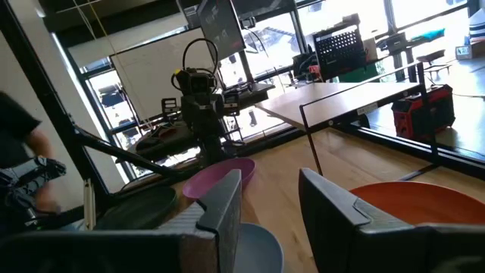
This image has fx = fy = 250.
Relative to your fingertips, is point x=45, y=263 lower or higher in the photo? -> lower
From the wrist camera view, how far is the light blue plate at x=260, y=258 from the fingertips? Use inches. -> 10.8 in
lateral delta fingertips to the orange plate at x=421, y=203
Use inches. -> 8.8 in right
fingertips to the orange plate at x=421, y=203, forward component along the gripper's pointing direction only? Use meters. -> 0.181 m
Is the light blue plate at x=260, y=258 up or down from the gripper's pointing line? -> down
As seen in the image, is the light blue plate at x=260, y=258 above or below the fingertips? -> below
